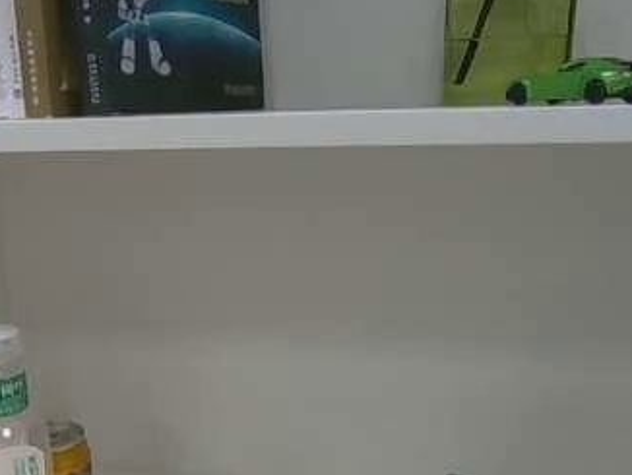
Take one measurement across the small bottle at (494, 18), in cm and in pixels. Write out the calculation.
Physical size ≈ 8.9 cm
Opposite edges: (446, 17), (573, 22)
Apparent size = √((573 - 446)² + (22 - 17)²) = 127 px
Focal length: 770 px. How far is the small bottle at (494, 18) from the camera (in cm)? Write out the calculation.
Distance from the camera = focal length · physical size / apparent size = 770 · 8.9 / 127 = 54.0 cm
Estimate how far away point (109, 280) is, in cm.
71.1
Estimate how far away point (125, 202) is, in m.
0.69
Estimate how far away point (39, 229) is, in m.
0.71
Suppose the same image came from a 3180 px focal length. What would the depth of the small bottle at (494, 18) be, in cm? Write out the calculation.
Distance from the camera = focal length · physical size / apparent size = 3180 · 8.9 / 127 = 222.9 cm
